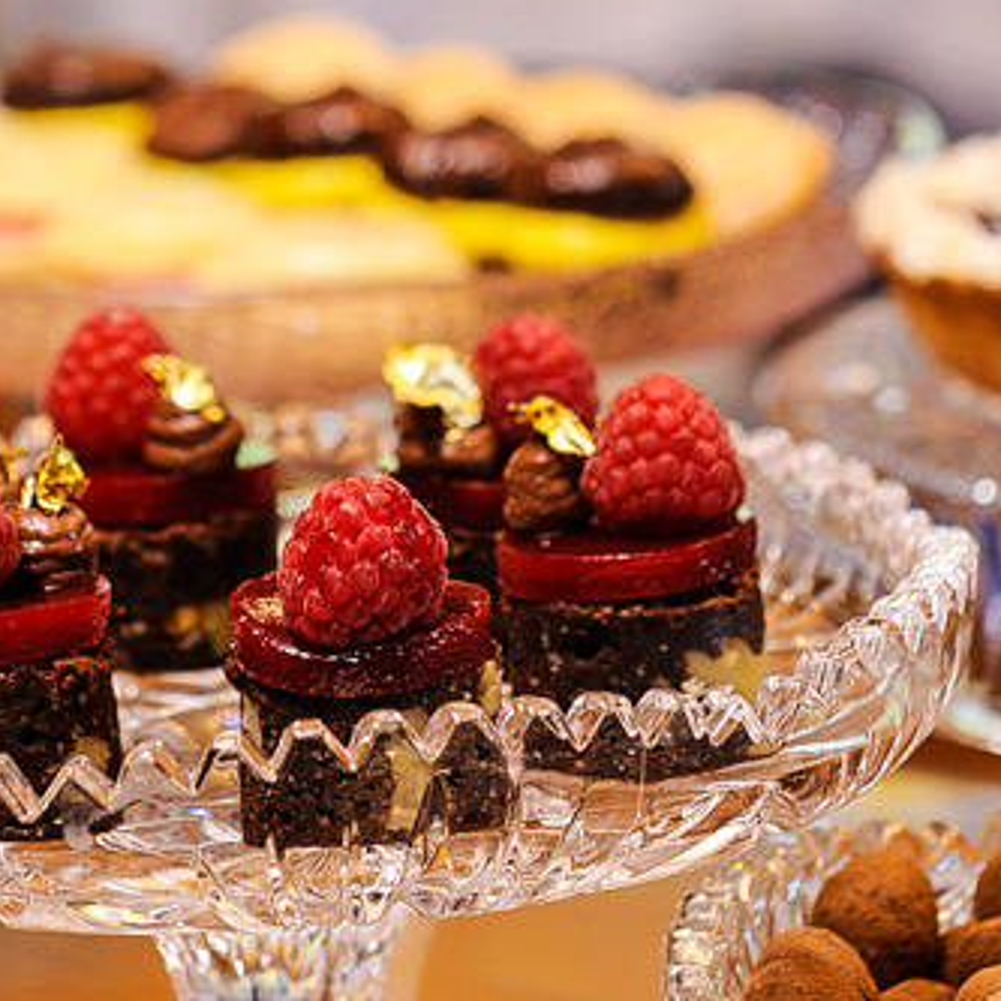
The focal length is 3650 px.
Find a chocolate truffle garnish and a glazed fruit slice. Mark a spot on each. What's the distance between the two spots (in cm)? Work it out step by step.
Chocolate truffle garnish: pixel (602, 181), depth: about 73.1 cm
Glazed fruit slice: pixel (362, 659), depth: about 45.3 cm
Offset in the image plane: about 9.0 cm
Depth offset = 73.1 - 45.3 = 27.8 cm
Distance = sqrt(offset in the image plane^2 + depth offset^2) = sqrt(9.0^2 + 27.8^2) = 29.2 cm
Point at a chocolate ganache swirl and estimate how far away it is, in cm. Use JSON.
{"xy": [55, 524], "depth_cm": 47.1}
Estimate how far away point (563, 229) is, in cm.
72.8
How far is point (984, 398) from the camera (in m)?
0.663
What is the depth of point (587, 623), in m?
0.484
